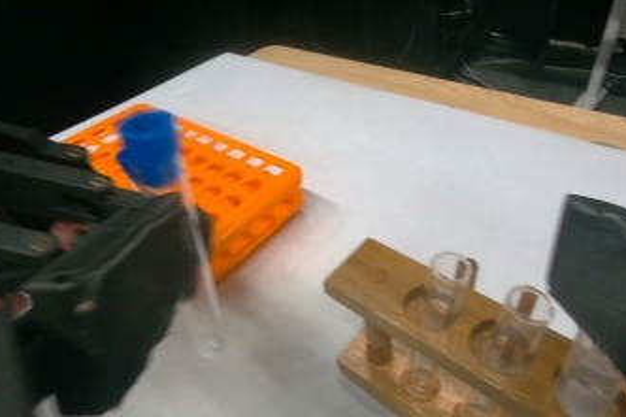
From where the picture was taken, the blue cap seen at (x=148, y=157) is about 5 inches away.
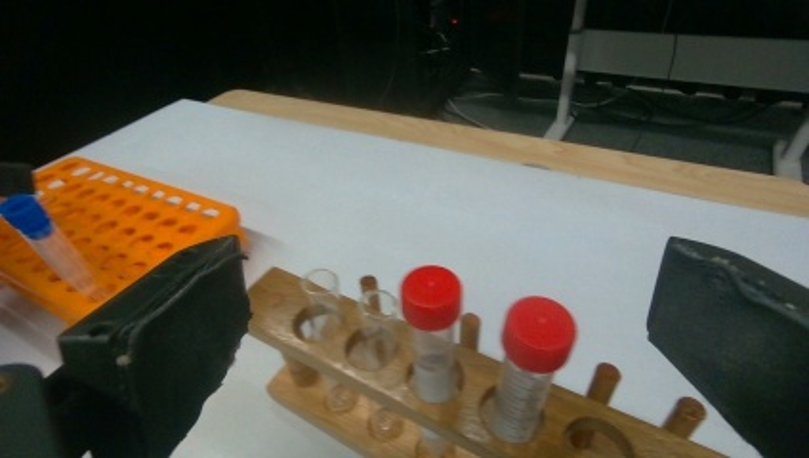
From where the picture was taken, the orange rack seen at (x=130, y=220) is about 13 inches away.
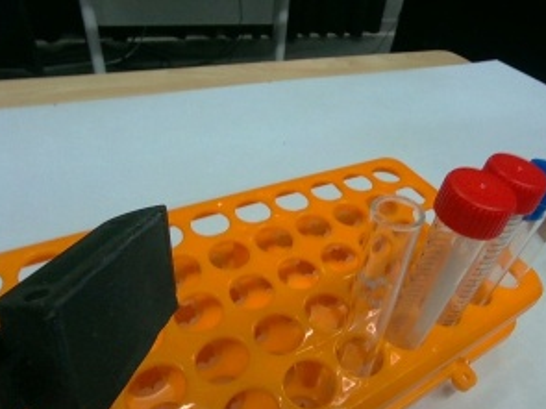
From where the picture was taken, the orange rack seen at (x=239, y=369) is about 6 inches away.
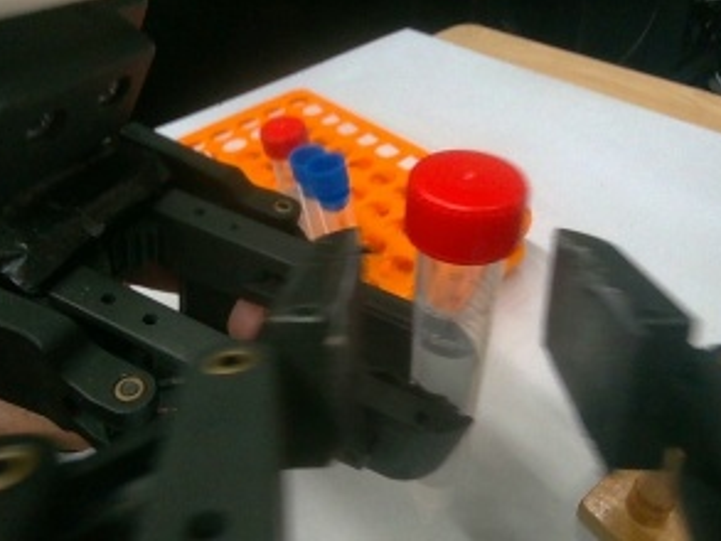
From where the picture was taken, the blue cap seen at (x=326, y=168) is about 8 inches away.
